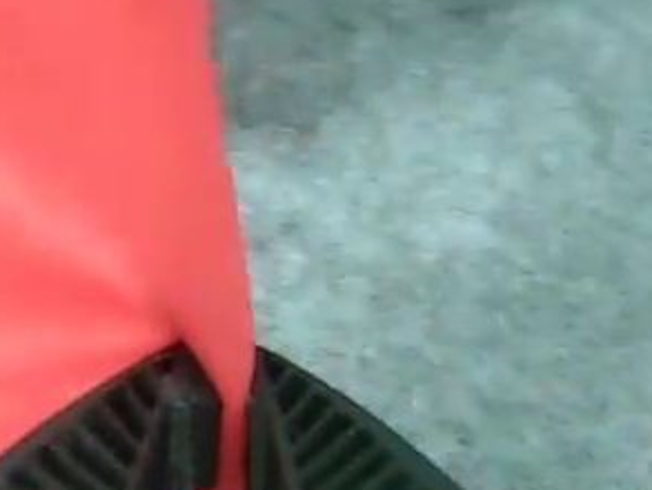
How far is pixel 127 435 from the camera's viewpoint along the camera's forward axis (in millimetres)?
113

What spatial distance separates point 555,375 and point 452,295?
0.115 ft

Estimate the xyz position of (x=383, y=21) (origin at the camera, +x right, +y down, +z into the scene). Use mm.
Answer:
(13, -52, 232)

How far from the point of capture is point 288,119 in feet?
0.777

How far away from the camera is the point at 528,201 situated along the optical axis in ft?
0.810

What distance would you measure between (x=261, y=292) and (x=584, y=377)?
86mm

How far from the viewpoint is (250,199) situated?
0.242 meters

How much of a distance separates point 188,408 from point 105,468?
0.016m

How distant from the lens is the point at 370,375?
0.843 feet

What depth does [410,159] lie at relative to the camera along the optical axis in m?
0.242

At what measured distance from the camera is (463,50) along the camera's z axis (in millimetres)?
235

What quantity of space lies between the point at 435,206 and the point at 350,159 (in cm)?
2.4

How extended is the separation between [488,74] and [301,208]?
5.5 cm

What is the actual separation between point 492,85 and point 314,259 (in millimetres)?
60

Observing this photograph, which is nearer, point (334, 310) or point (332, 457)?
point (332, 457)

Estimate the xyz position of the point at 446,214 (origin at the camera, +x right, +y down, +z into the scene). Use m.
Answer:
(0.029, -0.007, 0.246)

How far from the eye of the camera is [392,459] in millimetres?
109

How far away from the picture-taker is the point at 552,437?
26.6 centimetres

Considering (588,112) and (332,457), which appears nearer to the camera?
(332,457)

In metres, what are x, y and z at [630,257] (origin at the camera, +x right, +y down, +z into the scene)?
(0.076, 0.003, 0.253)
